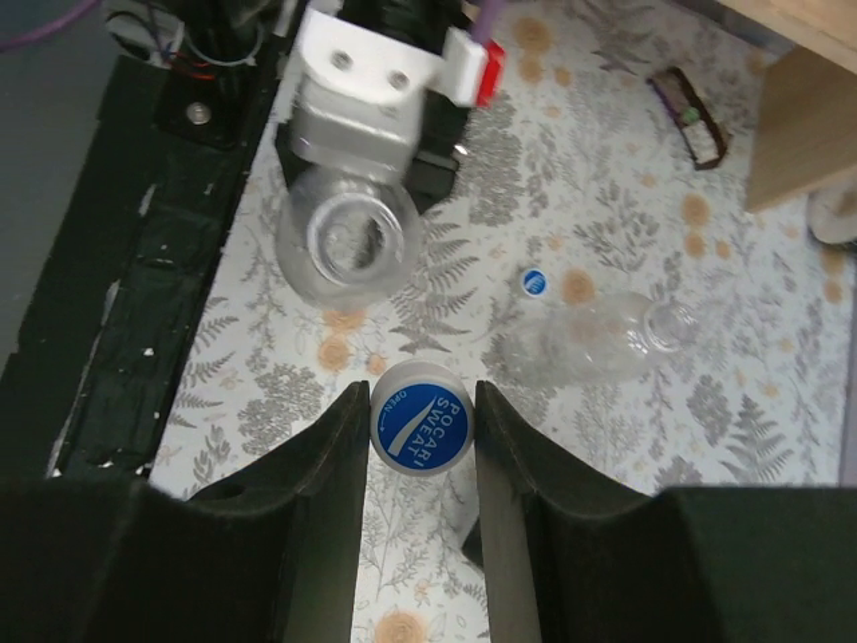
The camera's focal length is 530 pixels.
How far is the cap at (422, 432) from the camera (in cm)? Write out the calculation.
Actual span ≈ 3.1 cm
Endpoints: (422, 361), (422, 474)
Apparent span = 474 − 361 = 113 px
Depth = focal length × actual span / apparent span = 530 × 3.1 / 113 = 14.5 cm
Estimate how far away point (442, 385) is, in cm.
13.8
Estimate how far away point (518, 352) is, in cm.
51.0
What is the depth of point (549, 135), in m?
0.555
